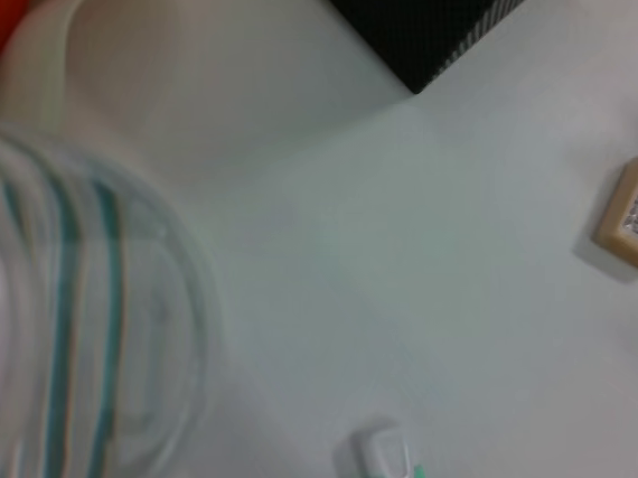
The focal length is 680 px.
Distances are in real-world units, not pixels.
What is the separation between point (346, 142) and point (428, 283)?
53mm

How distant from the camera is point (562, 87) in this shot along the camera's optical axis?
0.793ft

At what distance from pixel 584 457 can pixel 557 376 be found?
26 mm

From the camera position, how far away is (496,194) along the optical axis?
23.1cm

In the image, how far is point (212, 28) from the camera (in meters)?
0.22

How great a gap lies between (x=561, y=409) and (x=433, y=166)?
8.9 centimetres

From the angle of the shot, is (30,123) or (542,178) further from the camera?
(542,178)

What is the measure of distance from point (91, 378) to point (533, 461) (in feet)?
0.45

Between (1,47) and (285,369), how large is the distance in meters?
0.12

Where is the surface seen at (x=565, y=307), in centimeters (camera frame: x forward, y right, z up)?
(22.8, 8.1, -2.3)

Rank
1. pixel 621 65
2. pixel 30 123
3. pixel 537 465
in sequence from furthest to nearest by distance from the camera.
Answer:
1. pixel 621 65
2. pixel 537 465
3. pixel 30 123

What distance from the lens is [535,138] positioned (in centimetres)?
23.6

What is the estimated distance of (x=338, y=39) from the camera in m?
0.23

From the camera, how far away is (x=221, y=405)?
0.20 m

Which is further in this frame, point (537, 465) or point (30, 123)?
point (537, 465)

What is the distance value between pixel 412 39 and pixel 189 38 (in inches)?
2.81

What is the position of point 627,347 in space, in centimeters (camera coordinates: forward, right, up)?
(22.9, 10.2, -3.6)

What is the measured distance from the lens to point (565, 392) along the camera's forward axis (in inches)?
8.76

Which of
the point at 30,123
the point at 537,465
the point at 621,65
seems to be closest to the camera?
the point at 30,123

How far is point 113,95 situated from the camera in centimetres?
21.5

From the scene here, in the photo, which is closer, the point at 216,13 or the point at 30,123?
the point at 30,123

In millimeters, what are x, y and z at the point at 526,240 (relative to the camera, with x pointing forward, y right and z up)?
(229, 69, 0)

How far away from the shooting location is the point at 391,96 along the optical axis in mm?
230
